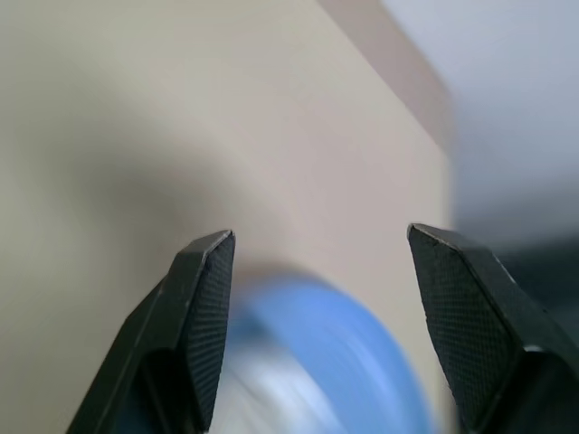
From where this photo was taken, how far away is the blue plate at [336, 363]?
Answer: The blue plate at [336, 363] sits about 21.5 cm away.
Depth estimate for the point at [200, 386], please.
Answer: 6.7 cm, roughly.
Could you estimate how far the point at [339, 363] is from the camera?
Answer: The camera is 21.7 cm from the point at [339, 363].
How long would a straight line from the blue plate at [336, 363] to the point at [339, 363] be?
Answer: I'd say 0.3 cm.
